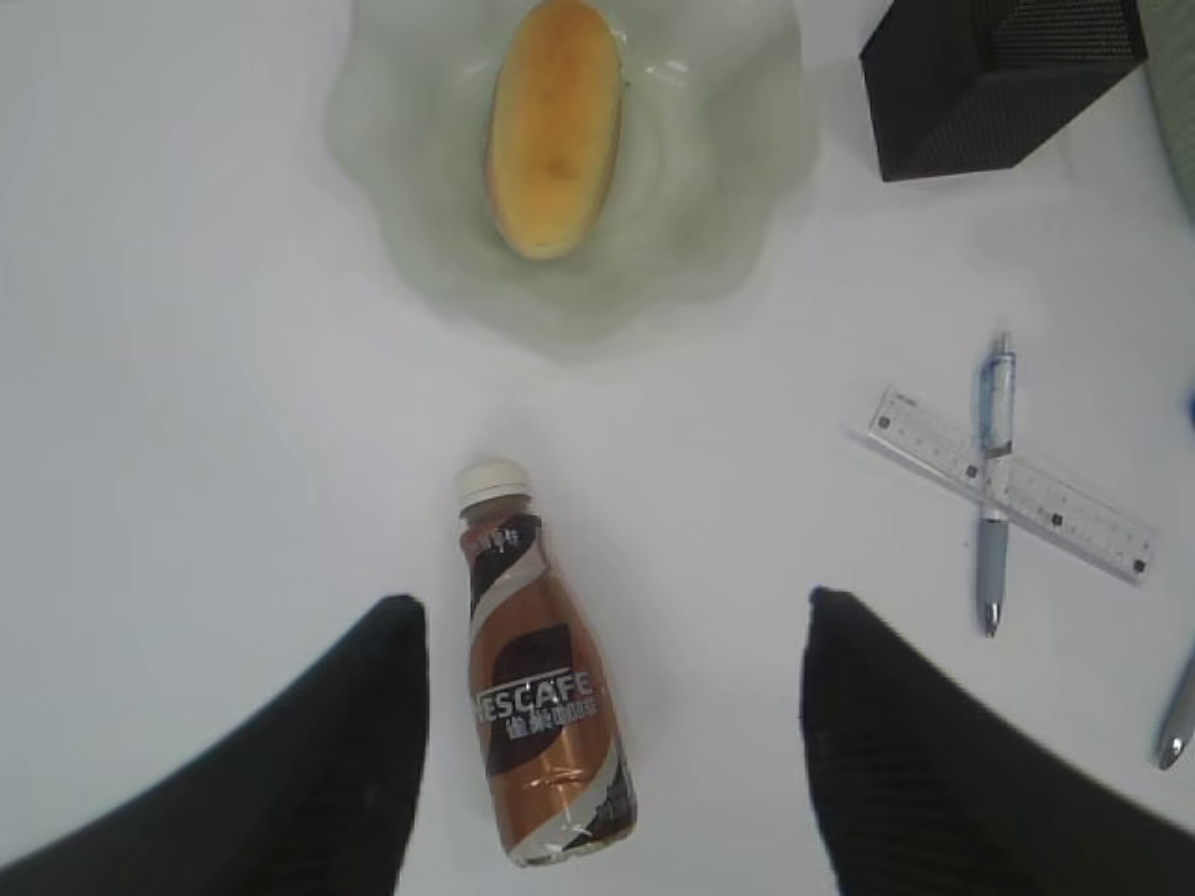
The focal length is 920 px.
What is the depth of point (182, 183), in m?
0.448
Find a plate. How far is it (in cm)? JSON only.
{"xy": [747, 208], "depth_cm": 43.8}
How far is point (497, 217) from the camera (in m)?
0.412
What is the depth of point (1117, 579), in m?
0.454
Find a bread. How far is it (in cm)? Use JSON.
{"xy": [553, 122], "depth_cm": 39.7}
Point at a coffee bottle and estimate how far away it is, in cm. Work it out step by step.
Pixel: (538, 719)
Edge pixels: (483, 462), (577, 856)
Span in the image = √((577 - 483)² + (856 - 462)²) = 405 px
Real span ≈ 16.5 cm
Depth = focal length · real span / span in the image = 920 · 16.5 / 405 = 37.5 cm
